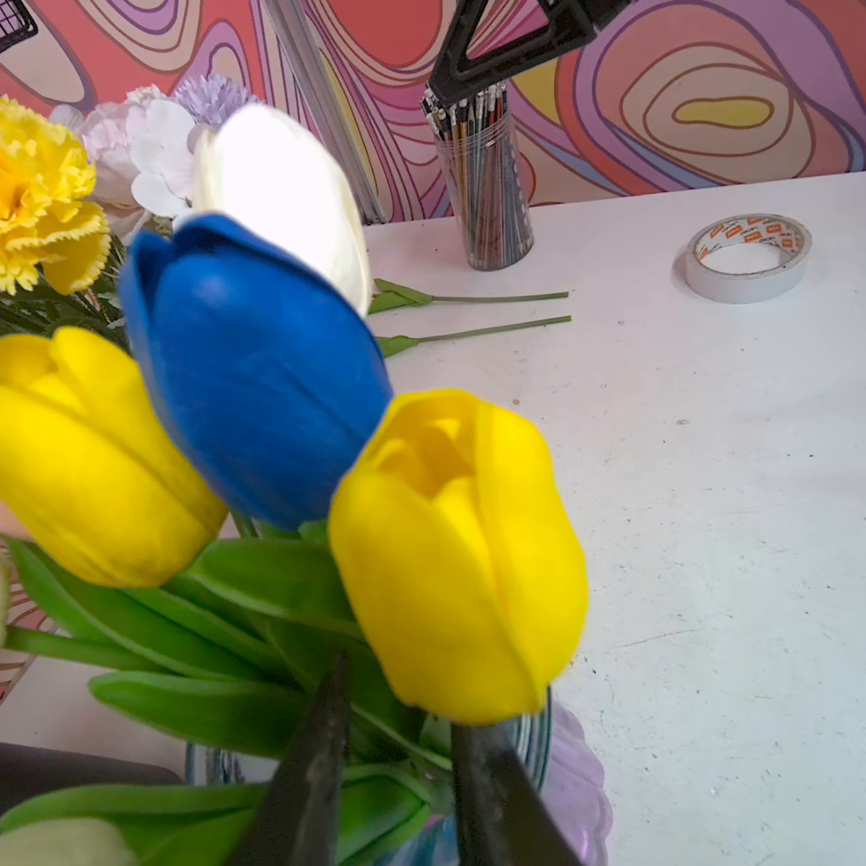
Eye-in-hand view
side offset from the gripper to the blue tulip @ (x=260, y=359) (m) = left: 0.016
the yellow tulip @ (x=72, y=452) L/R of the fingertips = left
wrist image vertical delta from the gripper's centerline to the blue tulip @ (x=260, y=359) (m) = up: 0.069
